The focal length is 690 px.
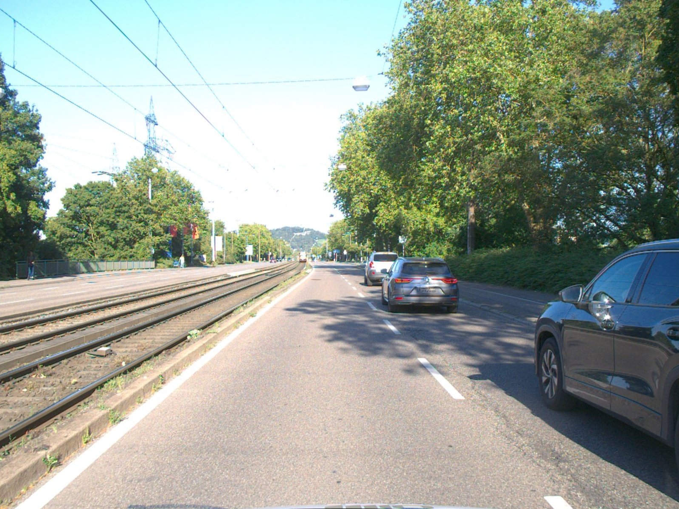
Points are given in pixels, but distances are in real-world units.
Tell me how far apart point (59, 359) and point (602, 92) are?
23.8 m

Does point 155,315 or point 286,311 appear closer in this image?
point 286,311

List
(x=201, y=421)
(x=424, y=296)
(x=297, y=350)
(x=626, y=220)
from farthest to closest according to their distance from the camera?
(x=626, y=220)
(x=424, y=296)
(x=297, y=350)
(x=201, y=421)

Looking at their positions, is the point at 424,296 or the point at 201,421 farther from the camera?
the point at 424,296

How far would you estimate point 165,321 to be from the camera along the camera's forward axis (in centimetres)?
1862

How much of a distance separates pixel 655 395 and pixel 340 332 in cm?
895

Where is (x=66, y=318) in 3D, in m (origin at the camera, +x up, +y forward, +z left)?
(-1.73, 19.58, 7.76)

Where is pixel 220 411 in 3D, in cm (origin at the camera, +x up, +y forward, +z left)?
(-147, 675, 117)

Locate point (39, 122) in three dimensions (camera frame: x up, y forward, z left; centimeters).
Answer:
(876, 4793, 2096)

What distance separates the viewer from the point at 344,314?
57.6 feet

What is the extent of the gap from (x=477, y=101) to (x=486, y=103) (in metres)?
0.67

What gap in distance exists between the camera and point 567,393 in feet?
21.4

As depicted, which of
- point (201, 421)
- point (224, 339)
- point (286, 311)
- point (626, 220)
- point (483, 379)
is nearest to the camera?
point (201, 421)

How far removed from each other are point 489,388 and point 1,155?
41.1 meters

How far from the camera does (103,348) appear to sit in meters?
12.4

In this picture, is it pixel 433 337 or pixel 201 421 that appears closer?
pixel 201 421

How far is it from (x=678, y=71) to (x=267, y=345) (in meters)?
8.74

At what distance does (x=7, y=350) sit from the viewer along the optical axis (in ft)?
42.1

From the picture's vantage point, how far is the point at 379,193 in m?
78.9

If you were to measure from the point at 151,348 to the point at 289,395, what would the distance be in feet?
22.2

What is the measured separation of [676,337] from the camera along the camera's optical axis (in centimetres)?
457

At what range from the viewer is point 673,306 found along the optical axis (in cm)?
482

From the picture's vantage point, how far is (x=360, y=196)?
78362 millimetres
